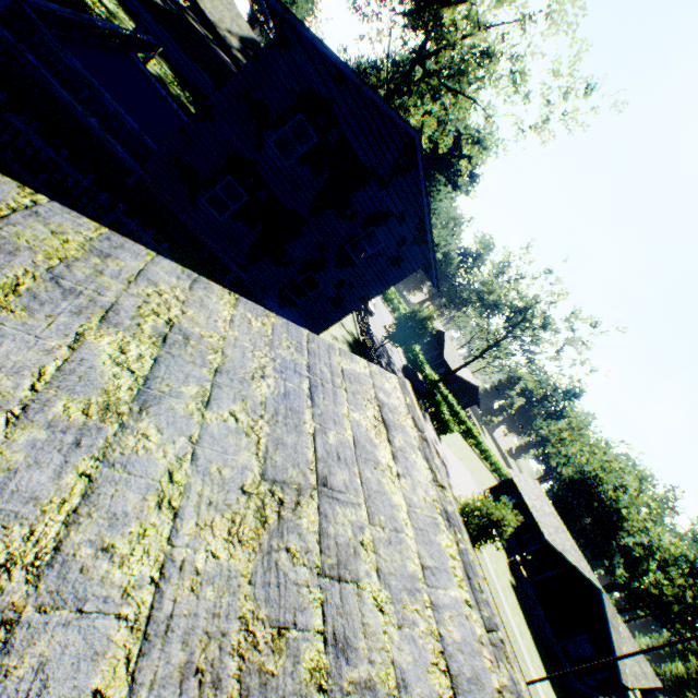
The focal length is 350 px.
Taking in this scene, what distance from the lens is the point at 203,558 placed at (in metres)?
1.42

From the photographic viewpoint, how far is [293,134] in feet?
70.2

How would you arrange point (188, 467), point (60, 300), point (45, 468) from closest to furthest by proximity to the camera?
point (45, 468), point (188, 467), point (60, 300)

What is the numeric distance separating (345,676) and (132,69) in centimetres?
2527

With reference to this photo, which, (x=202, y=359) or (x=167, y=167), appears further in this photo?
(x=167, y=167)

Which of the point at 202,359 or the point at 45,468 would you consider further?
the point at 202,359

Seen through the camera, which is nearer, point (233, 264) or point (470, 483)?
point (233, 264)

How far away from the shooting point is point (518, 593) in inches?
1316

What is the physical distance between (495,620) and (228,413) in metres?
2.03

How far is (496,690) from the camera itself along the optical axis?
181 cm

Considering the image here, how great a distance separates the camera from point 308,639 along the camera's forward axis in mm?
1443

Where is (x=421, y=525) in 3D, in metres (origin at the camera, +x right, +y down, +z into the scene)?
(0.49, 1.19, 2.36)

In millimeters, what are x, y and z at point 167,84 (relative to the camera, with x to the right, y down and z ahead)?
(-13000, -18933, 24984)

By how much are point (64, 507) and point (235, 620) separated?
2.49ft

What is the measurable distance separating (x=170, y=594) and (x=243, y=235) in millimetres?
15250

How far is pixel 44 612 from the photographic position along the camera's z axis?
1.06 meters

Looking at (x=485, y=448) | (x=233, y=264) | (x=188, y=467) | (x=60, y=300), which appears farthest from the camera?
(x=485, y=448)

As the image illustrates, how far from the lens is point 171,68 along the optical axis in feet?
92.7

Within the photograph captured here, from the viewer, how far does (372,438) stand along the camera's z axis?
8.95 ft

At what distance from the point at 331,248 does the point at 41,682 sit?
15692 millimetres

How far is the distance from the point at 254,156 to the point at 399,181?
19.0 ft

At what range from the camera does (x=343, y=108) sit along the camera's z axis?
41.4 ft

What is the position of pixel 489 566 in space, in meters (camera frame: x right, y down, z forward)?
(11.73, 18.21, 29.20)
